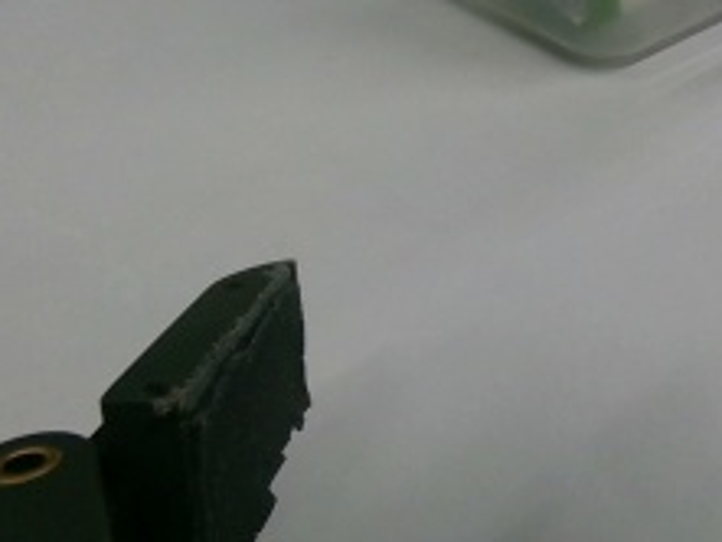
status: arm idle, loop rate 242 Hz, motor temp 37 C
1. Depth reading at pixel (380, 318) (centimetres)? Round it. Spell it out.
eighteen centimetres
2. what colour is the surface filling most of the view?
It's a pale greyish white.
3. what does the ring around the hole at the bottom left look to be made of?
It looks like a brass-coloured metal.
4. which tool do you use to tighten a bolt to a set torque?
a torque wrench
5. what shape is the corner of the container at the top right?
The corner is rounded.
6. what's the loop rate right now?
The loop rate is 242 Hz.
